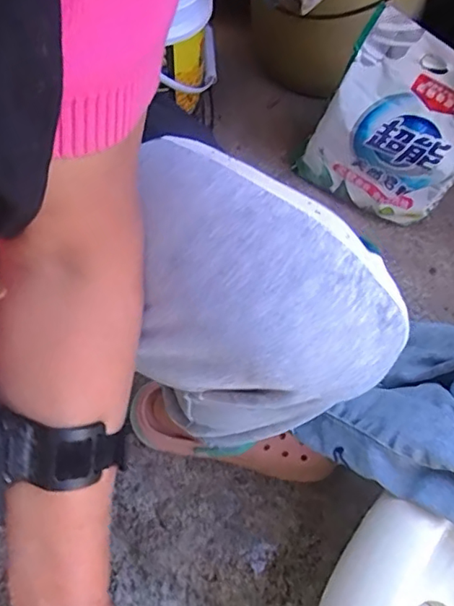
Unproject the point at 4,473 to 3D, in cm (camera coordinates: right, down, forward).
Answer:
(-11.8, 9.0, 29.6)

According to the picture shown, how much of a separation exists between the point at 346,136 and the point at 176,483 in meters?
0.488

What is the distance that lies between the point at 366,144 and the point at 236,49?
297mm

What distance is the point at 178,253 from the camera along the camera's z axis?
0.306 meters

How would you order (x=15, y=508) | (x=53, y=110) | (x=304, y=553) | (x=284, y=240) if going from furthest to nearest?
(x=304, y=553)
(x=15, y=508)
(x=284, y=240)
(x=53, y=110)

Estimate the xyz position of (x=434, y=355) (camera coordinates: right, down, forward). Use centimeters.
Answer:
(19.0, 4.8, 51.2)

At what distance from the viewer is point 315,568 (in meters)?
0.653

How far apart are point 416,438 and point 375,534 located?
3.51 inches

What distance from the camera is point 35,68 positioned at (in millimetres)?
167

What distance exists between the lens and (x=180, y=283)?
30.6cm

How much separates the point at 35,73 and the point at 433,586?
0.524 meters

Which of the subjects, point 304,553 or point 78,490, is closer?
point 78,490

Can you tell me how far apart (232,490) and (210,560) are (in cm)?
8.2

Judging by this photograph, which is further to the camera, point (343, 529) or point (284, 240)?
point (343, 529)

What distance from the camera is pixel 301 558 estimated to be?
65.8cm

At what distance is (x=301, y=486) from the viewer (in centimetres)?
69.3

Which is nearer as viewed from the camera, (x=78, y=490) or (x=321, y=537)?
(x=78, y=490)

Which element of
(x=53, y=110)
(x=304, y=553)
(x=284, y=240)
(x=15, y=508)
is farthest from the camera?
(x=304, y=553)

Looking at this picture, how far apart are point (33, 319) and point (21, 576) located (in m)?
0.148

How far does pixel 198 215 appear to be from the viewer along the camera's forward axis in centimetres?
30.5

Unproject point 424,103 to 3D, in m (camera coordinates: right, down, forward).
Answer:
(0.239, -0.241, 0.668)

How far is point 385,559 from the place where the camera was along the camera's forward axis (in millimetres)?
451

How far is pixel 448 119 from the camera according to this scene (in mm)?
675
